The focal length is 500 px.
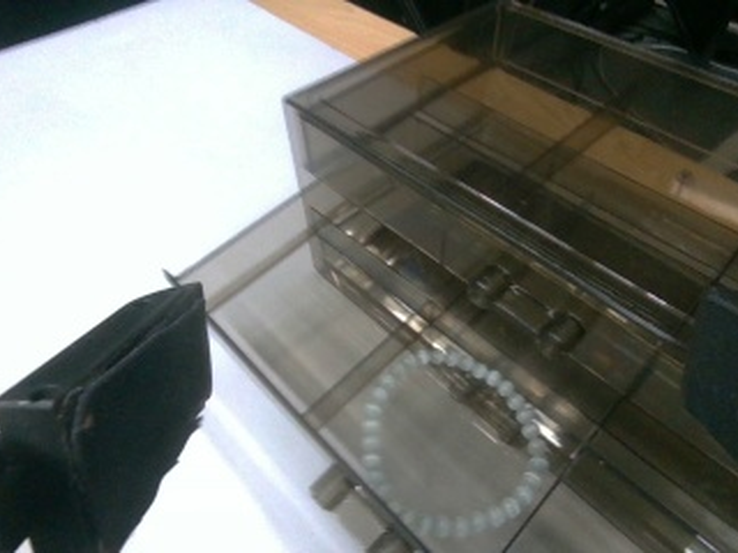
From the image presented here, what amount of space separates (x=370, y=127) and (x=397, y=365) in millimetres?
108

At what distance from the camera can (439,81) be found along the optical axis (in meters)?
0.23

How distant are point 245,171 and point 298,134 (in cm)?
14.0

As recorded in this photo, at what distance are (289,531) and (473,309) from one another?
11.0 cm

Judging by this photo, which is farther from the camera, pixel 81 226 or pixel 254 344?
pixel 81 226

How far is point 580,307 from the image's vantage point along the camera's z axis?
0.14 meters

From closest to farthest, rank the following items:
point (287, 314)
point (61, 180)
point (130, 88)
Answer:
point (287, 314) < point (61, 180) < point (130, 88)

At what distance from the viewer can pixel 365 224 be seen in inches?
7.87

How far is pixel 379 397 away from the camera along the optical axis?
0.22m

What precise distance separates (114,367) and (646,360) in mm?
123

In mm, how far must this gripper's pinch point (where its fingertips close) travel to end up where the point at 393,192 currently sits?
71

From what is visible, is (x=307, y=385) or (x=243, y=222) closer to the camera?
(x=307, y=385)

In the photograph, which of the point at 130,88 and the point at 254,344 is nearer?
the point at 254,344

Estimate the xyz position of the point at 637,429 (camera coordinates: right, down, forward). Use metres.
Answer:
(0.081, 0.046, 0.146)

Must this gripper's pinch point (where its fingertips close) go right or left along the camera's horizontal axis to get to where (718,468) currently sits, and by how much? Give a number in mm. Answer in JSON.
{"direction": "right", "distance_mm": 79}

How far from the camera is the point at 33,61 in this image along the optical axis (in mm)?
429

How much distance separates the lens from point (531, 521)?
0.619ft

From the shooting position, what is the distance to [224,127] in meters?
0.36

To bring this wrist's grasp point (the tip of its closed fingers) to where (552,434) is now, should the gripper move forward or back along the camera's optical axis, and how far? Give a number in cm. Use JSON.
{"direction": "forward", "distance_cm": 6.8}

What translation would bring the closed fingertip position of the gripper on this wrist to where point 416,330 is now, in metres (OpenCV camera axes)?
(0.007, 0.017, 0.109)

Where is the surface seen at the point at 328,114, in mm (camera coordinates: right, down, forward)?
(-15, -60, 185)

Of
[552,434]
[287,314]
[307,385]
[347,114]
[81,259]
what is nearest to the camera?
[552,434]

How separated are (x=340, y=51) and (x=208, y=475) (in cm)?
34.8

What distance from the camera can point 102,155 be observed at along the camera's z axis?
345 millimetres

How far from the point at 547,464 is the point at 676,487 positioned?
0.05 metres

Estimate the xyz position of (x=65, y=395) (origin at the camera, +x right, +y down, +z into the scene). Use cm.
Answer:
(-3.4, 1.4, 5.8)

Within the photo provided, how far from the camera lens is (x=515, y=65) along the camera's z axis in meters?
0.25
